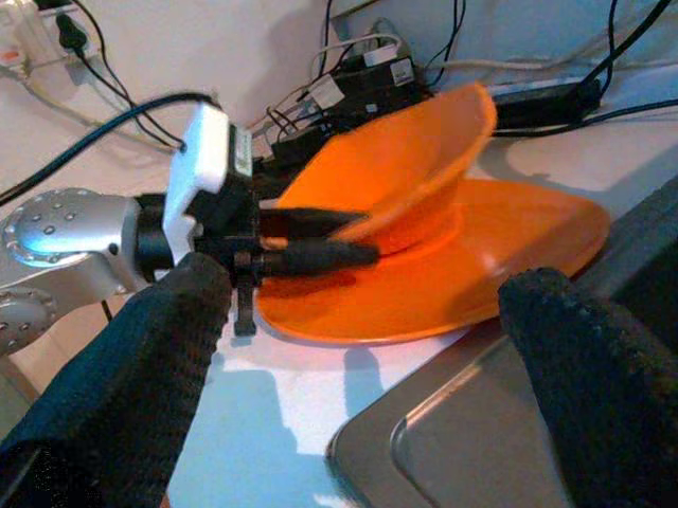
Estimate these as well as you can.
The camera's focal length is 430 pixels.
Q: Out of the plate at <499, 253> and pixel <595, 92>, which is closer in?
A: It looks like the plate at <499, 253> is nearer.
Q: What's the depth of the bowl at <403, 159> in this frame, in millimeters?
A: 344 millimeters from the camera.
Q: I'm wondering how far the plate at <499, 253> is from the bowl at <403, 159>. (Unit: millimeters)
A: Best guess: 122 millimeters.
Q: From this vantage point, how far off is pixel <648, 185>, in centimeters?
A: That's 29.2 centimeters.
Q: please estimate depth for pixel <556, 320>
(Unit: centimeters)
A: 7.8 centimeters from the camera.
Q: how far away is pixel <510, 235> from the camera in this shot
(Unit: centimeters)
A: That's 26.9 centimeters.
